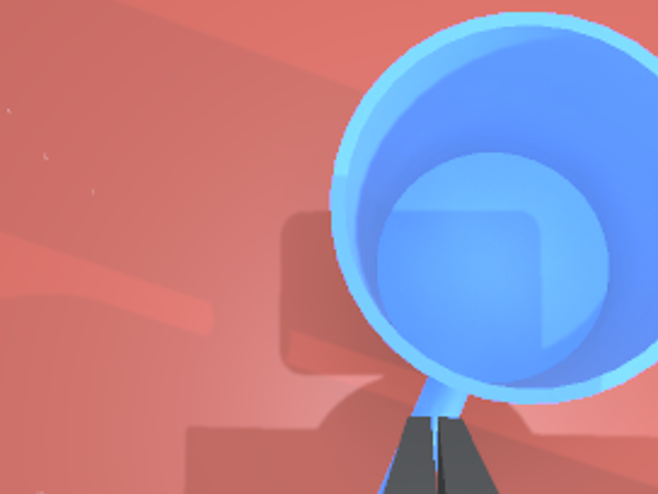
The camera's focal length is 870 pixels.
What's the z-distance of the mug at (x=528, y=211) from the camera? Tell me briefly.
Depth: 28.0 cm.
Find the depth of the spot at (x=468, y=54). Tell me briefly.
About 19.3 cm.
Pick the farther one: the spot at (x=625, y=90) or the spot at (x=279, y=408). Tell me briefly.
Looks like the spot at (x=279, y=408).
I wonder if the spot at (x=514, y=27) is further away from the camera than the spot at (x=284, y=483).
no
